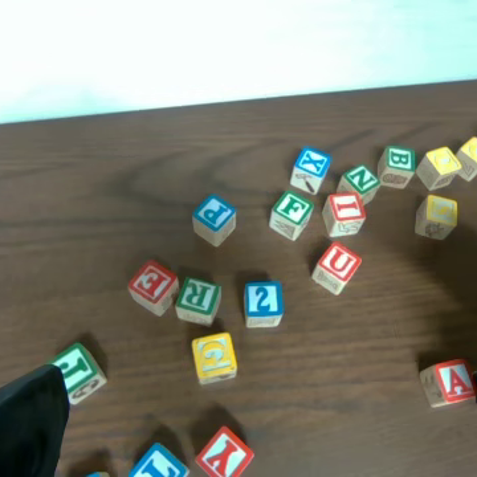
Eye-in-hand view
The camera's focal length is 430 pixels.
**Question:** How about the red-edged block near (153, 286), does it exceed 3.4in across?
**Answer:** no

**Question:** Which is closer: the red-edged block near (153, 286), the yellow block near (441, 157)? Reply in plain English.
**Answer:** The red-edged block is nearer.

